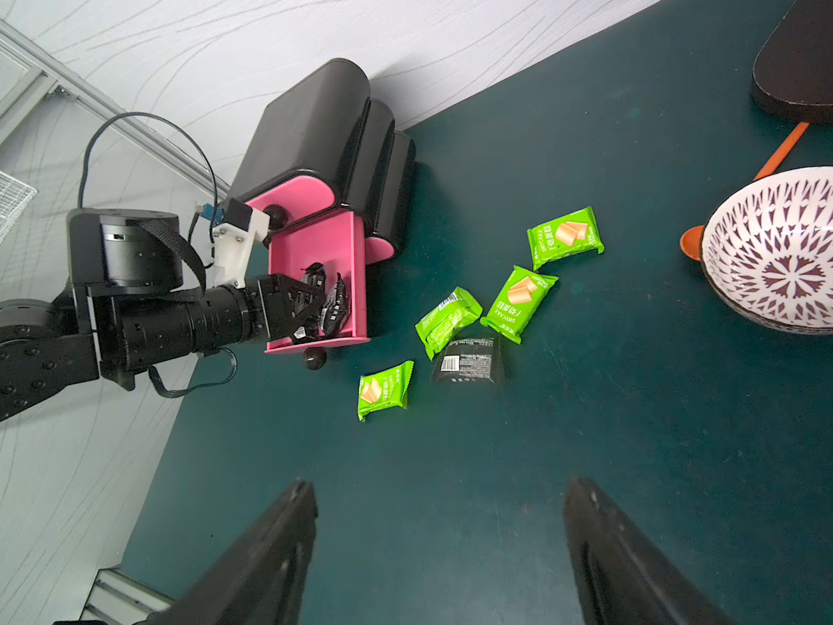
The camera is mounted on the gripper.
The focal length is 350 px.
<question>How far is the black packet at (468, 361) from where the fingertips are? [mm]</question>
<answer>~278 mm</answer>
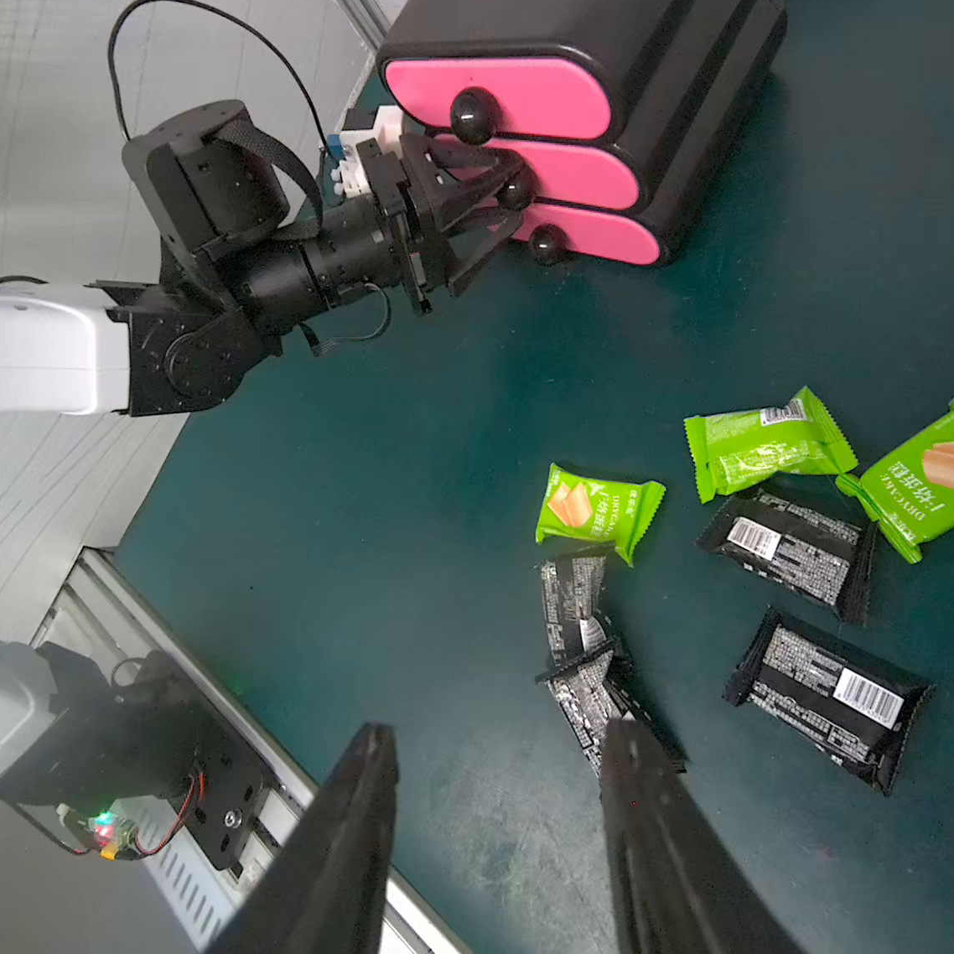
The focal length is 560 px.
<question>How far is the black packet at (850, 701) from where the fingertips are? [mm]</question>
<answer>~273 mm</answer>
